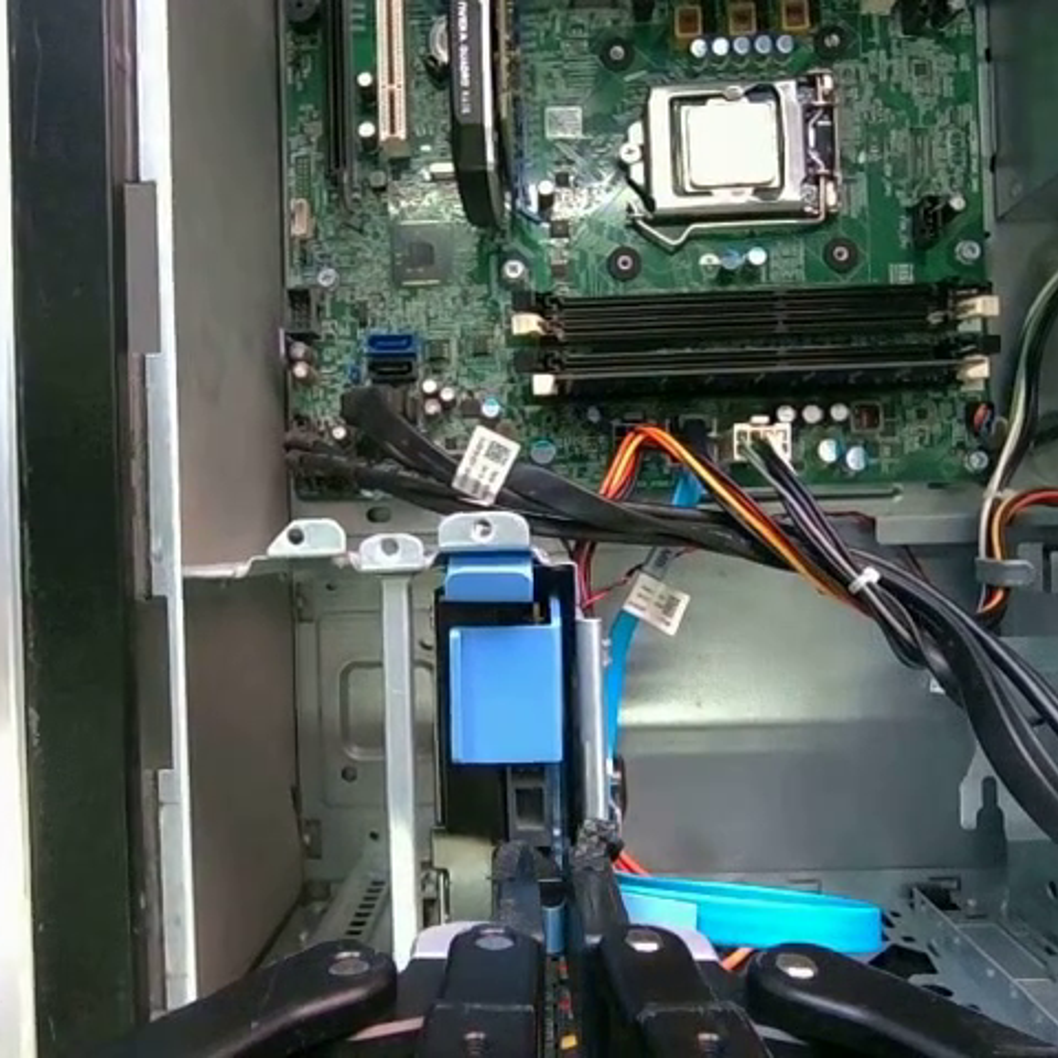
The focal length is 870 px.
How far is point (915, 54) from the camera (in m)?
0.301
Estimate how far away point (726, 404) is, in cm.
29.8
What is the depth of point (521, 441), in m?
0.304
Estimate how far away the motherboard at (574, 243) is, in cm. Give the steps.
Physical span ≈ 24.3 cm
Edge pixels: (289, 243), (986, 243)
Span in pixels = 986 - 289 = 697 px
Distance = focal length * physical span / span in pixels = 870 * 24.3 / 697 = 30.3 cm
